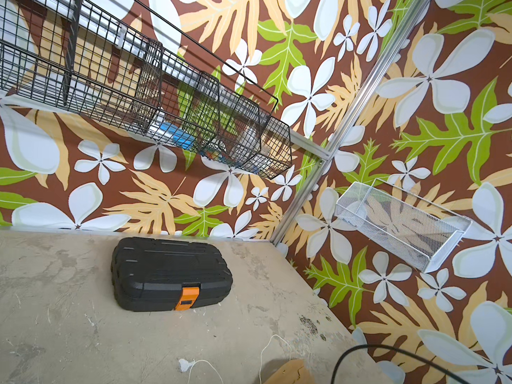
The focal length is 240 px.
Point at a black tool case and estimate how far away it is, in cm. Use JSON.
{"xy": [159, 270], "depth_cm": 43.4}
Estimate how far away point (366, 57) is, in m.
0.718
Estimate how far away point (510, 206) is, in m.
0.520
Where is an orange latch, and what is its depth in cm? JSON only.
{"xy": [189, 295], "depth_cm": 44.7}
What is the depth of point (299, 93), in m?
0.655
